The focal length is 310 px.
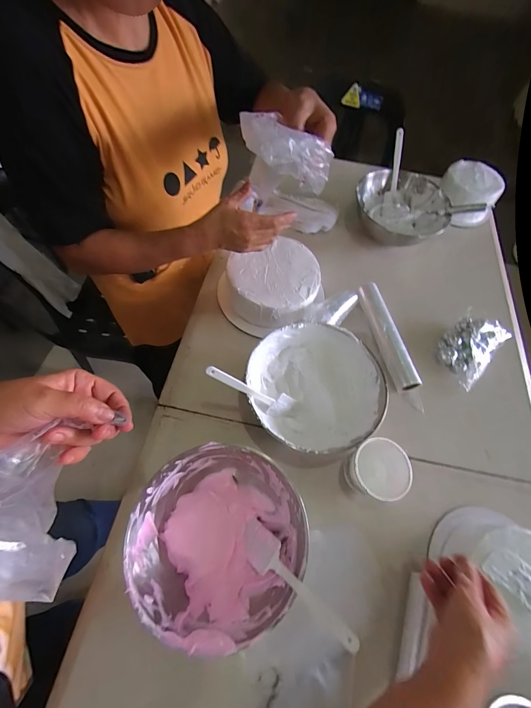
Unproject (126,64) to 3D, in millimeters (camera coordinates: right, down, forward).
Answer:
(-194, -405, 437)

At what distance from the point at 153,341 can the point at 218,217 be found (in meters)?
0.45

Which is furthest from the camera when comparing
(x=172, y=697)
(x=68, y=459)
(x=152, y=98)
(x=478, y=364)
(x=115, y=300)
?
(x=115, y=300)

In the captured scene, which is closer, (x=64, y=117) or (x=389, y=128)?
(x=64, y=117)

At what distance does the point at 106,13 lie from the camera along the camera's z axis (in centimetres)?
39.5

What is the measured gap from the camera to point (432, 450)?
23.21 inches

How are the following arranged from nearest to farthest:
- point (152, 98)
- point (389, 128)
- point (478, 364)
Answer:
point (152, 98) < point (478, 364) < point (389, 128)

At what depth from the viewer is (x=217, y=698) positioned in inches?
16.63

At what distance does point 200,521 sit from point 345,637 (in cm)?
24.3

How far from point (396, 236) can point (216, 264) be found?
447mm

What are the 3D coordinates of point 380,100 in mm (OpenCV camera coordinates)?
(409, -898, 1109)

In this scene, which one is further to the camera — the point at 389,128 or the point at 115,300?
the point at 389,128

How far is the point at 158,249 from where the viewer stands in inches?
19.12

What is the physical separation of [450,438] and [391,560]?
25.1 cm

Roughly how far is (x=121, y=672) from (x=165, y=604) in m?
0.13

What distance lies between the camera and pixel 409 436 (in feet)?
1.96

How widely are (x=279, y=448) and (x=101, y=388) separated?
0.35 meters

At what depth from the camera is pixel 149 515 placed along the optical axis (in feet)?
1.52

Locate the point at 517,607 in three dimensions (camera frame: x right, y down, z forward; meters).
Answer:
(0.342, 0.344, 0.425)

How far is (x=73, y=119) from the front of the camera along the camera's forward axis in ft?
1.48

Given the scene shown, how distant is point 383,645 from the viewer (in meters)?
0.44

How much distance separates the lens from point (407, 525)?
0.53 m
